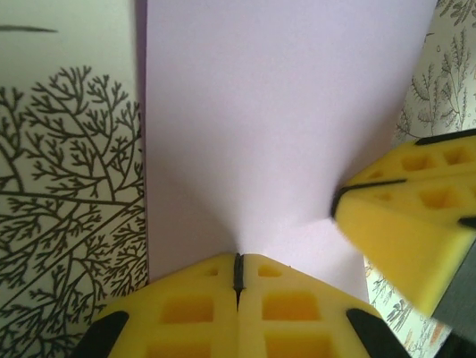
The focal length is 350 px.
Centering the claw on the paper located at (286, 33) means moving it 0.5 in right and 2.3 in up.
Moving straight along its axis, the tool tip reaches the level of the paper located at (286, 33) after 0.7 in.
